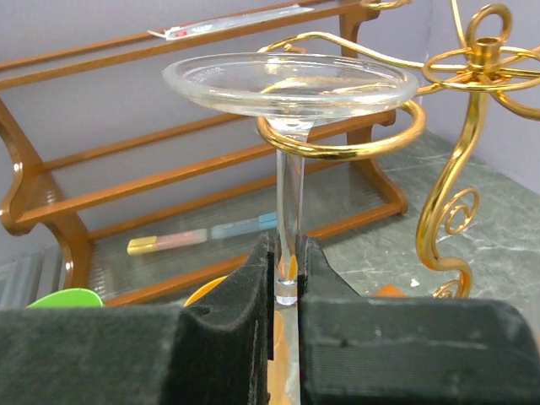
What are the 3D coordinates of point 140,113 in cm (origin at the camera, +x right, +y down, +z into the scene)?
(-18.7, -13.0, 55.3)

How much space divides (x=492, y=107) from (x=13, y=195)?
69.1cm

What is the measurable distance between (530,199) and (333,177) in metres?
0.315

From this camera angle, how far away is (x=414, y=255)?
485 millimetres

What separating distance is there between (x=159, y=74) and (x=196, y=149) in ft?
0.381

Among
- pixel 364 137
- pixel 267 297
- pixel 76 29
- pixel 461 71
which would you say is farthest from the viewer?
pixel 364 137

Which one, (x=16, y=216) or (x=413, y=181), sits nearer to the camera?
(x=16, y=216)

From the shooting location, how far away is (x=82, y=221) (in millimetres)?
612

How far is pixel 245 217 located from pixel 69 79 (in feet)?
0.986

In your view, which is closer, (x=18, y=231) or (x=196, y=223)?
(x=18, y=231)

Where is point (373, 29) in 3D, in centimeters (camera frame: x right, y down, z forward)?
(18.3, -30.6, 62.7)

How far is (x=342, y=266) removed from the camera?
496 mm

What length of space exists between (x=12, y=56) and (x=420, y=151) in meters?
0.646

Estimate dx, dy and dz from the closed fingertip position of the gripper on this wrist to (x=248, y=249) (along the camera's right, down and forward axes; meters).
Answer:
(-0.040, 0.051, 0.395)

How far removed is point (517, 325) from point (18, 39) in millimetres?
604

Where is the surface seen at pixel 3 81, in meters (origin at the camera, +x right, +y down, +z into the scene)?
(-0.269, -0.123, 0.399)

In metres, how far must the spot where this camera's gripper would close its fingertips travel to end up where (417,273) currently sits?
0.369

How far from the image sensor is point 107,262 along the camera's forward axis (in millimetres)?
587

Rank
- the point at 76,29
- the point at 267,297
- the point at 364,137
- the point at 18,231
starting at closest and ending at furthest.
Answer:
the point at 267,297 < the point at 18,231 < the point at 76,29 < the point at 364,137

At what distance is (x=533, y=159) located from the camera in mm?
524

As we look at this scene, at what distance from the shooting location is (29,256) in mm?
636

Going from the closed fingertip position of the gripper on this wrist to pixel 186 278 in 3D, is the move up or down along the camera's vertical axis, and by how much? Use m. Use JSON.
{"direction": "down", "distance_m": 0.083}

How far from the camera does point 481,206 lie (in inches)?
20.95

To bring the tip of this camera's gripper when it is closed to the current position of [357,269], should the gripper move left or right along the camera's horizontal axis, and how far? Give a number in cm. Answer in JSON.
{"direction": "right", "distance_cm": 10.9}

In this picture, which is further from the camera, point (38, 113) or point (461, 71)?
point (38, 113)

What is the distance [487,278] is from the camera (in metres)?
0.433

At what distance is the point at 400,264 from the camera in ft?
1.567
